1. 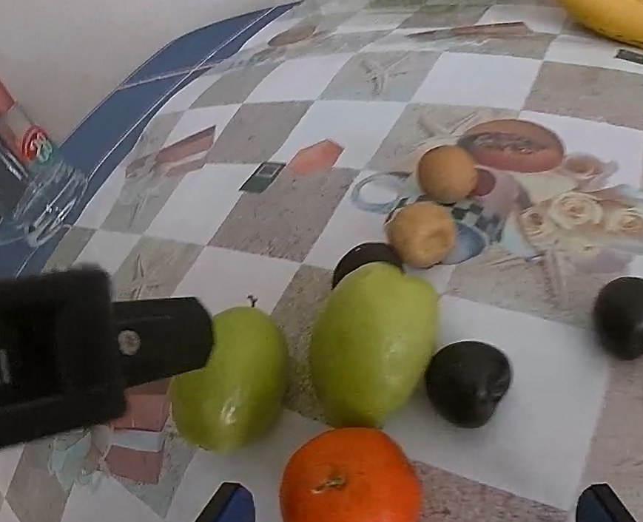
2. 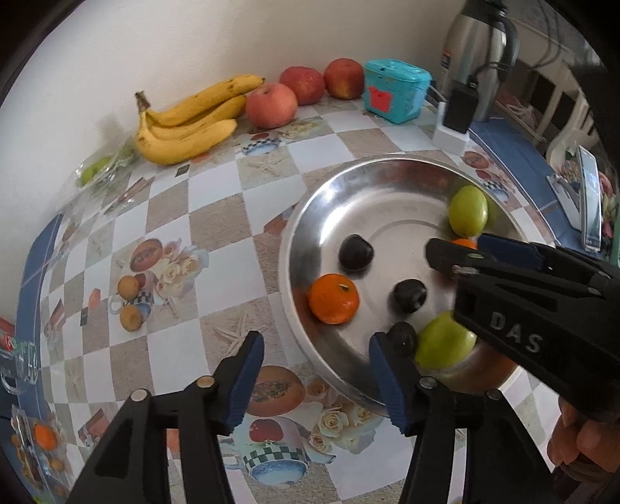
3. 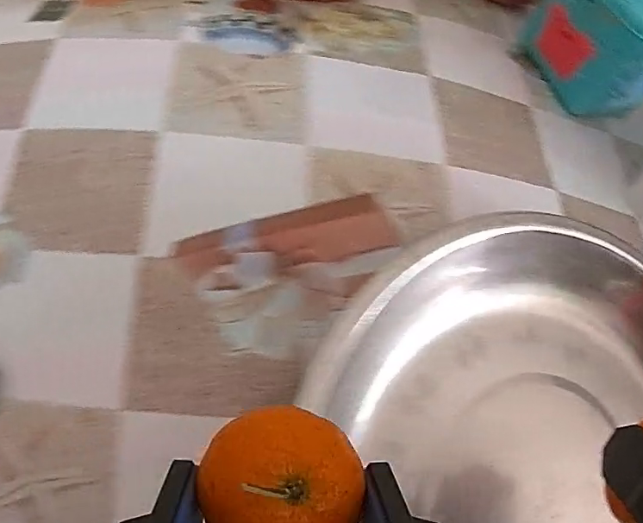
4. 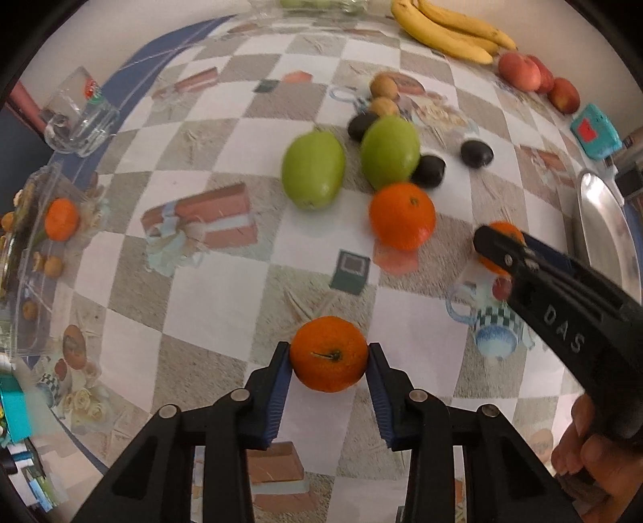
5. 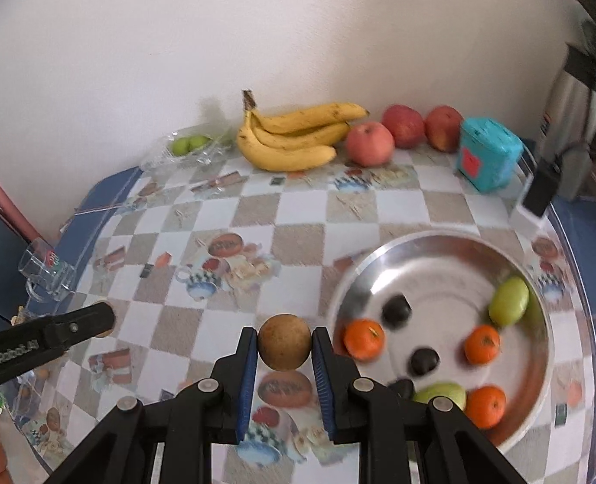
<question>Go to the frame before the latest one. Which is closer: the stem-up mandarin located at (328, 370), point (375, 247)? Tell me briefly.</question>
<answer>The stem-up mandarin located at (328, 370), I think.</answer>
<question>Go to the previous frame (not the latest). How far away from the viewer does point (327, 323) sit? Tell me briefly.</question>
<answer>4.2 inches, roughly.</answer>
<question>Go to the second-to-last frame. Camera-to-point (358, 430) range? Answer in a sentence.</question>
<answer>I'd say 5.1 inches.</answer>
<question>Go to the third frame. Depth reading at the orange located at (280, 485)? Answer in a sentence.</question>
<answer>The orange located at (280, 485) sits about 3.7 inches away.</answer>
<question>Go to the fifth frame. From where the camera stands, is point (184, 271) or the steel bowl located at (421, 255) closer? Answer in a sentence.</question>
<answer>The steel bowl located at (421, 255) sits closer.</answer>
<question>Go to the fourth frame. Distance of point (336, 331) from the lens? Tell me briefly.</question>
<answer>Close to 4.0 inches.</answer>
